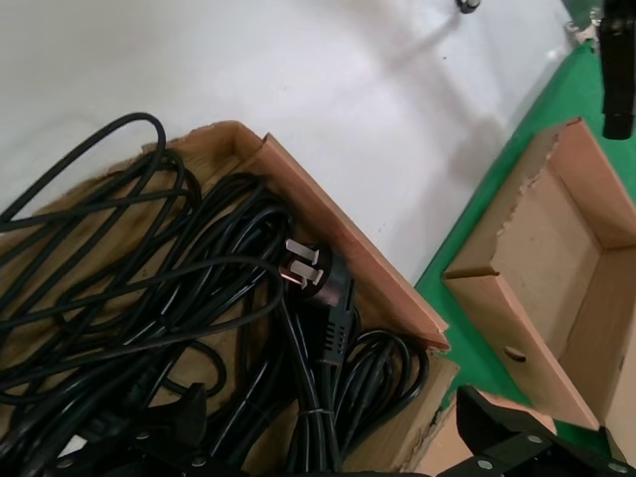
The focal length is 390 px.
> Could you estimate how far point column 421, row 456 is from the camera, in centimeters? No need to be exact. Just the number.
24
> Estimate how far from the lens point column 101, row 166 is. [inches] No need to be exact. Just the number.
9
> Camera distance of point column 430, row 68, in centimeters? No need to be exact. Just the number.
41
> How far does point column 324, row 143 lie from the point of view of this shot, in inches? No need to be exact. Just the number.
12
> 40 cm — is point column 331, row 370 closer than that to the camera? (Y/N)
Y
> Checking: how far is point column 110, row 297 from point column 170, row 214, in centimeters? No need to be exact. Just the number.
6
